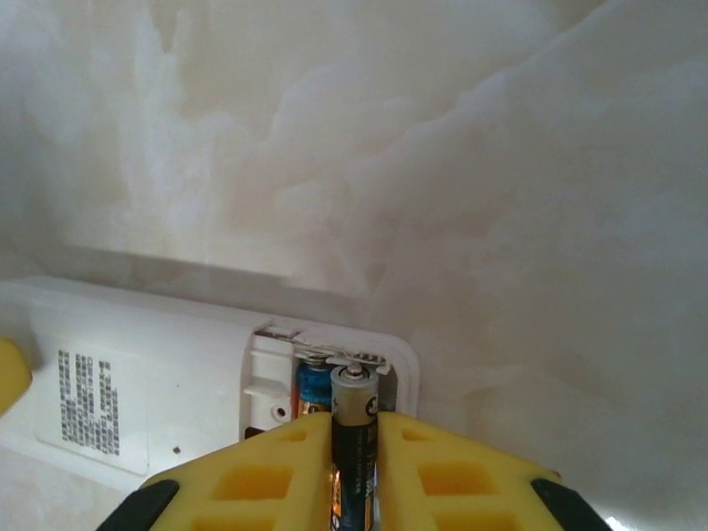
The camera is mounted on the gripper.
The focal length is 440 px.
To bring the fingertips to the battery @ (355, 384), the gripper must move 0.000 m left, 0.013 m up and 0.001 m forward.
